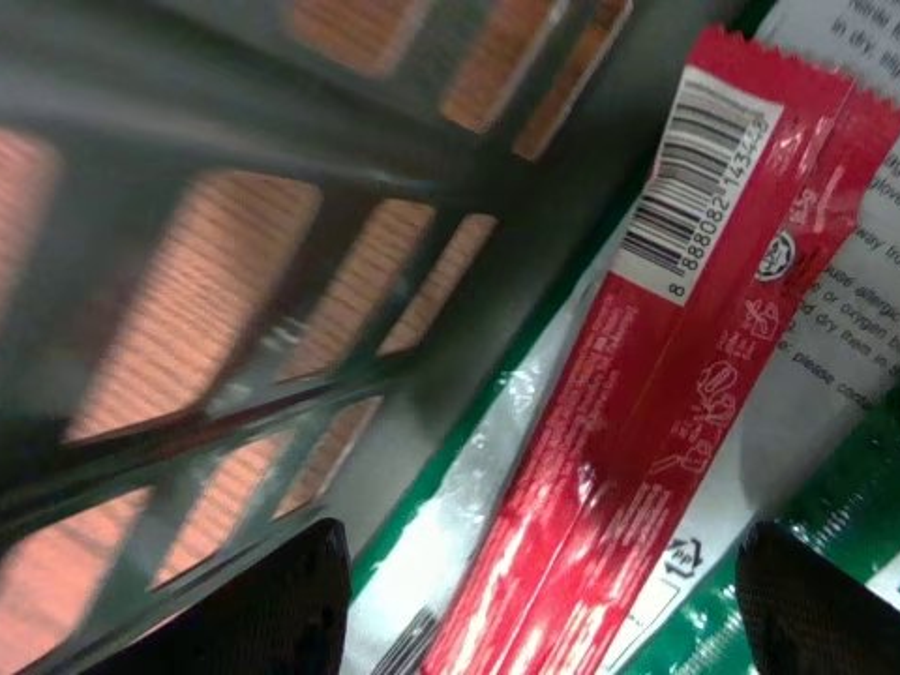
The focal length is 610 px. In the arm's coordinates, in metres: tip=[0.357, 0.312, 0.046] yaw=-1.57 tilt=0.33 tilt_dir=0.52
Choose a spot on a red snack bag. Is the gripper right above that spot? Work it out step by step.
Red snack bag: at (732, 329)
Spot straight below the gripper: (541, 532)
Error right in the image ≈ 0.029 m
Error up in the image ≈ 0.036 m
Image right, in the arm's axes = (cos(yaw), sin(yaw)) = (cos(-1.57), sin(-1.57)) = (0.001, -1.000)
Image up, in the arm's axes = (-sin(yaw), cos(yaw)) = (1.000, 0.001)
Move = error right * image right + error up * image up = 0.029 * (0.001, -1.000) + 0.036 * (1.000, 0.001) = (0.036, -0.029) m
Target = tip + move = (0.357, 0.312) + (0.036, -0.029) = (0.393, 0.283) m
Distance to move = sqrt(0.036^2 + (-0.029)^2) = 0.046 m
Lined up (within 0.02 m)? 0.046 >= 0.02, so no
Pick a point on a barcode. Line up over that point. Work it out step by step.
Barcode: at (719, 122)
Spot straight below the gripper: (541, 532)
Error right in the image ≈ 0.026 m
Error up in the image ≈ 0.066 m
Image right, in the arm's axes = (cos(yaw), sin(yaw)) = (cos(-1.57), sin(-1.57)) = (0.001, -1.000)
Image up, in the arm's axes = (-sin(yaw), cos(yaw)) = (1.000, 0.001)
Move = error right * image right + error up * image up = 0.026 * (0.001, -1.000) + 0.066 * (1.000, 0.001) = (0.066, -0.026) m
Target = tip + move = (0.357, 0.312) + (0.066, -0.026) = (0.423, 0.286) m
Distance to move = sqrt(0.066^2 + (-0.026)^2) = 0.071 m
Lined up before moving (within 0.02 m)? 0.071 >= 0.02, so no
